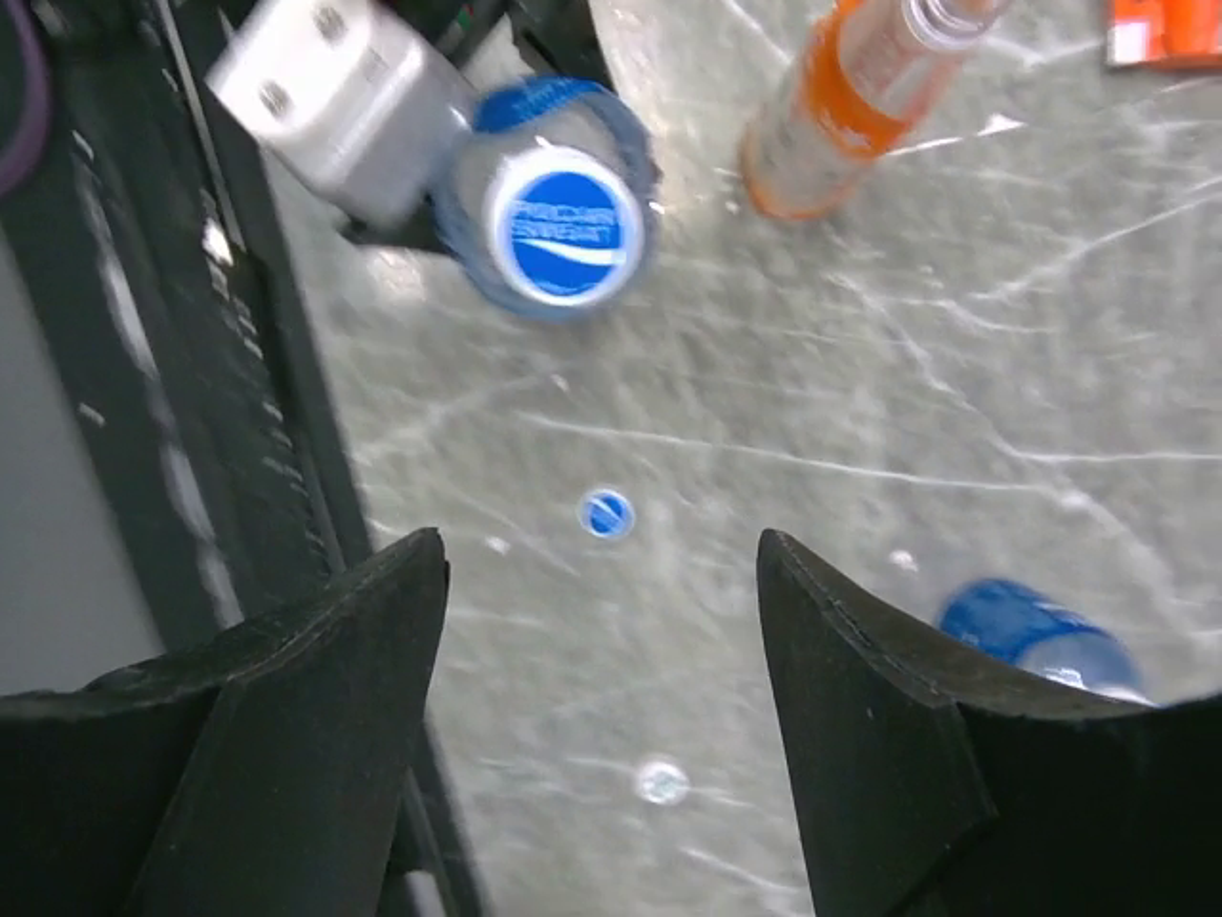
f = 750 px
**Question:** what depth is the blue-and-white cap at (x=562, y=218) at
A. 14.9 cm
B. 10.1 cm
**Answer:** A

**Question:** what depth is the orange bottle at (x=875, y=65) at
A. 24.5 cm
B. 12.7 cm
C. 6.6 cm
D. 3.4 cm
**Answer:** A

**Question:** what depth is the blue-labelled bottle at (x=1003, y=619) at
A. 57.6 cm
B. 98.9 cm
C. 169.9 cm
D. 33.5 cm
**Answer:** D

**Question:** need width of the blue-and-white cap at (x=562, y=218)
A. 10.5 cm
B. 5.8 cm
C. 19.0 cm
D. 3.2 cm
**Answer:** D

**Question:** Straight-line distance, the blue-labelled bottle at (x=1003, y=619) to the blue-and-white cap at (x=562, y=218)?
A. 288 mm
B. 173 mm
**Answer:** A

